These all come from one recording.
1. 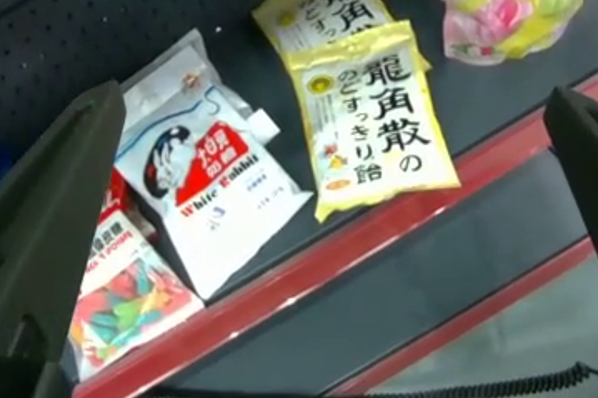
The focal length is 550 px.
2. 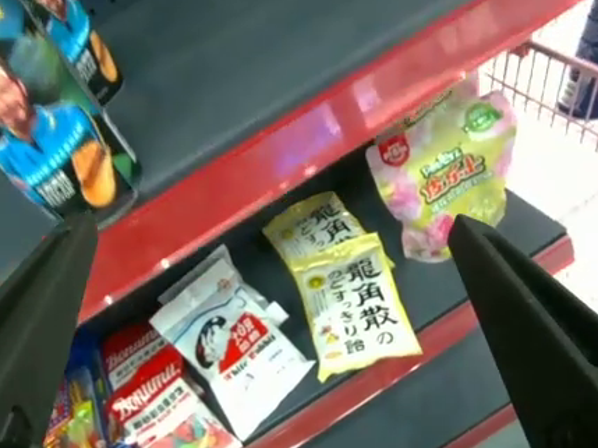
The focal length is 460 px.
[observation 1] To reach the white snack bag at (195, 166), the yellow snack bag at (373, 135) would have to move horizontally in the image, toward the left.
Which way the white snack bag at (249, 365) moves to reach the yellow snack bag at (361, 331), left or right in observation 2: right.
